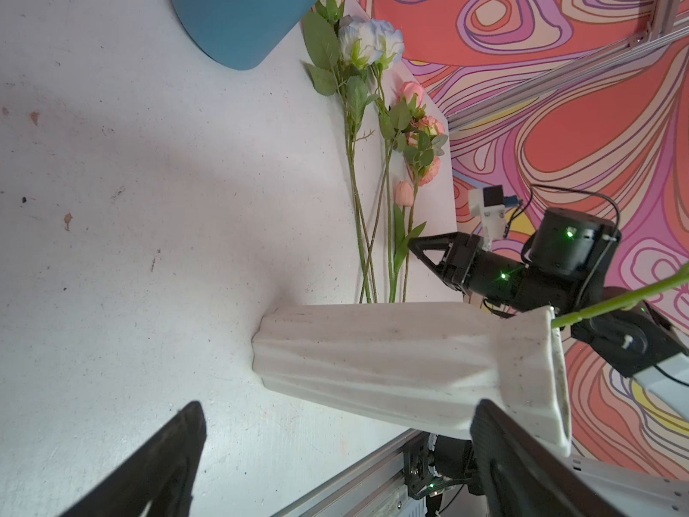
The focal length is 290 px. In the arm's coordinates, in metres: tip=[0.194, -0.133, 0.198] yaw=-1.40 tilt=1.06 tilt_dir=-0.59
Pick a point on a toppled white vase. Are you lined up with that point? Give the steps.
Toppled white vase: at (398, 363)
Where the gripper would land if lowered straight down: (141, 365)
Offset right in the picture ≈ 0.087 m
Offset up in the picture ≈ 0.005 m
Picture right, in the arm's axes = (cos(yaw), sin(yaw)) = (cos(-1.40), sin(-1.40)) = (0.170, -0.985)
Picture up, in the arm's axes = (-sin(yaw), cos(yaw)) = (0.985, 0.170)
Move = offset right * picture right + offset up * picture up = 0.087 * (0.170, -0.985) + 0.005 * (0.985, 0.170) = (0.020, -0.085) m
Goal = tip + move = (0.194, -0.133) + (0.020, -0.085) = (0.214, -0.218) m
Length of the move = sqrt(0.020^2 + (-0.085)^2) = 0.087 m
Lined up (within 0.02 m)? 0.087 >= 0.02, so no
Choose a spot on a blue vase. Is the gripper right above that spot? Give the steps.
Blue vase: at (237, 29)
Where the gripper would land if lowered straight down: (141, 365)
Offset right in the picture ≈ 0.025 m
Offset up in the picture ≈ 0.265 m
Picture right, in the arm's axes = (cos(yaw), sin(yaw)) = (cos(-1.40), sin(-1.40)) = (0.170, -0.985)
Picture up, in the arm's axes = (-sin(yaw), cos(yaw)) = (0.985, 0.170)
Move = offset right * picture right + offset up * picture up = 0.025 * (0.170, -0.985) + 0.265 * (0.985, 0.170) = (0.265, 0.020) m
Goal = tip + move = (0.194, -0.133) + (0.265, 0.020) = (0.459, -0.113) m
Length of the move = sqrt(0.265^2 + 0.020^2) = 0.266 m
Lined up (within 0.02 m)? 0.266 >= 0.02, so no
